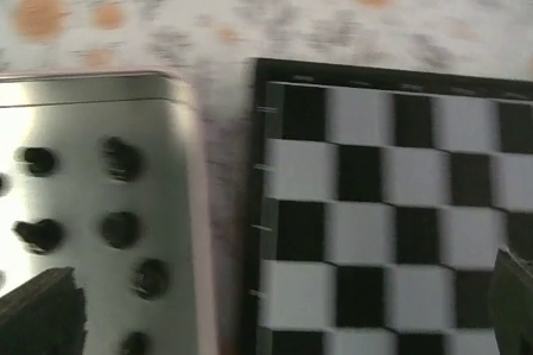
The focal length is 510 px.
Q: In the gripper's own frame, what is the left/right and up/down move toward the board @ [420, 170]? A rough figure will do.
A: 7 centimeters right, 8 centimeters down
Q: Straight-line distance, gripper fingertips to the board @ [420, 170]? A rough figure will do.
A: 20 centimeters
